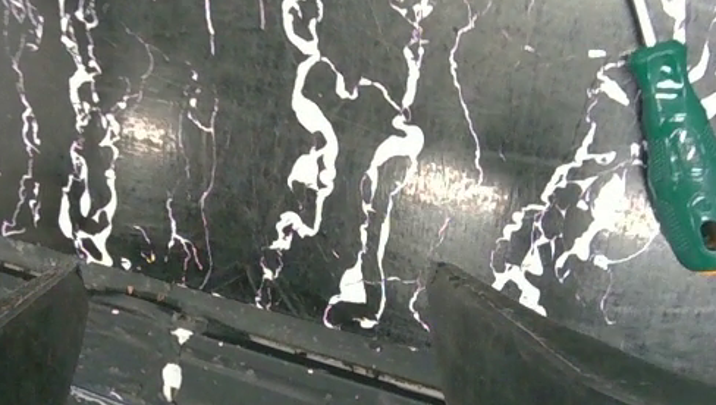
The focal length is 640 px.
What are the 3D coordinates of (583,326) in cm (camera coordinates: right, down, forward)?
(9.6, 5.4, 29.5)

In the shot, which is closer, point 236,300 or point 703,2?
point 703,2

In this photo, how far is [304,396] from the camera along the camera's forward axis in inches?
13.61

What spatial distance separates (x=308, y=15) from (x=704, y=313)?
209 mm

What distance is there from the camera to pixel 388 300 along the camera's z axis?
317 mm

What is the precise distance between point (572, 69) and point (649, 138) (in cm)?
4.0

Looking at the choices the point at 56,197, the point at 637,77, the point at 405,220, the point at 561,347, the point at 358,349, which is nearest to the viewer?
the point at 561,347

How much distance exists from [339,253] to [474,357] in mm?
200

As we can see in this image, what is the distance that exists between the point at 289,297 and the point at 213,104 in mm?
107

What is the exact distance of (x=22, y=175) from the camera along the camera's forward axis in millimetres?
361

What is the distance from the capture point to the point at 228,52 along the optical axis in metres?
0.308

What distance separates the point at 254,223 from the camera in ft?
1.071

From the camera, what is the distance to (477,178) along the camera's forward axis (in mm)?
291

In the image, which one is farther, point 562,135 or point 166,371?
point 166,371

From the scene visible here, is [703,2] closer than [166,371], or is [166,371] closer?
[703,2]

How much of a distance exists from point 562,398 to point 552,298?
21.7cm

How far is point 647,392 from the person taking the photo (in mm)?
79

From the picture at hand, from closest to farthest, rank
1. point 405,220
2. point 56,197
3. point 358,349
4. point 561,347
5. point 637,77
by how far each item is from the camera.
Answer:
point 561,347
point 637,77
point 405,220
point 358,349
point 56,197

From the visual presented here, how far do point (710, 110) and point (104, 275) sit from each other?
1.019 ft

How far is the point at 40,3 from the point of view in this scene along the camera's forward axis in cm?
33.0

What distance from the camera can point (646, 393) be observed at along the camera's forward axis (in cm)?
7.9

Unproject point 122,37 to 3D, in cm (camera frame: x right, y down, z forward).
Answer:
(-12.5, -8.8, 32.2)

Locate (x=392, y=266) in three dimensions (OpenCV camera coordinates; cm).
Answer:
(1.5, 3.1, 31.2)
